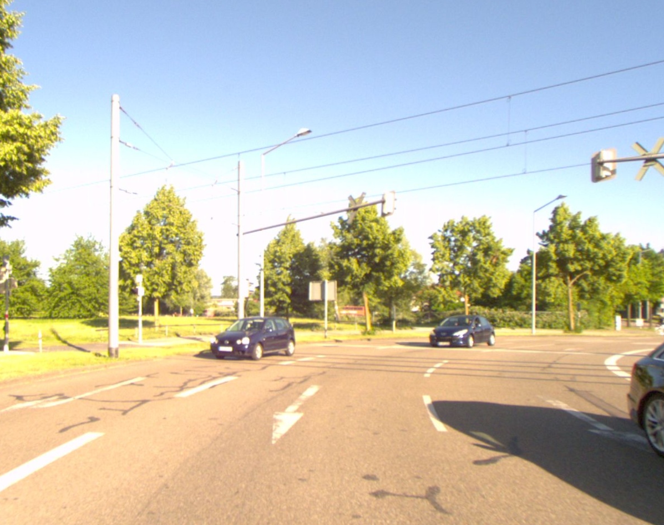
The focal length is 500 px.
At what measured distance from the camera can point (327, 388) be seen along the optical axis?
36.1 feet

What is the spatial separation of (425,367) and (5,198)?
12.6 metres

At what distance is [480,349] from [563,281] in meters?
24.7

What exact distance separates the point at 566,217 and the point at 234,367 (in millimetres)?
37991

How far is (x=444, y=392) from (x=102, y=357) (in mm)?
12544

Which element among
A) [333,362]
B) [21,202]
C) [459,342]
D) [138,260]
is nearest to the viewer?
[21,202]

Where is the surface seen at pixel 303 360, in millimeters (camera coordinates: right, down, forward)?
(-1116, 3441, 17637)

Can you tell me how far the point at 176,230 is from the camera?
3048 cm

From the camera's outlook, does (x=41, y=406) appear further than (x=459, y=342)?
No

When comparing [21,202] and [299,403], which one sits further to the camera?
[21,202]

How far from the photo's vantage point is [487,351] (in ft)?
74.0

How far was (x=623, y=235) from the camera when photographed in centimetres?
4586

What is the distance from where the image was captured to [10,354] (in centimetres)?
1731

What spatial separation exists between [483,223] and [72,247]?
141 ft

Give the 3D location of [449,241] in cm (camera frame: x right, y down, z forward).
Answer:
(889, -148, 4410)

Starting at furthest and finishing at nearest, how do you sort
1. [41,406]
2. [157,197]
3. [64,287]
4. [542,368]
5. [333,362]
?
[64,287] > [157,197] > [333,362] > [542,368] > [41,406]

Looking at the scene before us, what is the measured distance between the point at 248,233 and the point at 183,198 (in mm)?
11508

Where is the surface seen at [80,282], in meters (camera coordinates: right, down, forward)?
(-26.89, 1.90, 49.71)

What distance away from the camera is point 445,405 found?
9199 mm

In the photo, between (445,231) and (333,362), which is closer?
(333,362)

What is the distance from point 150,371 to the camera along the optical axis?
13390 mm

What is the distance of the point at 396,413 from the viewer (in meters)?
8.33

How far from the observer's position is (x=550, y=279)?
44123 millimetres
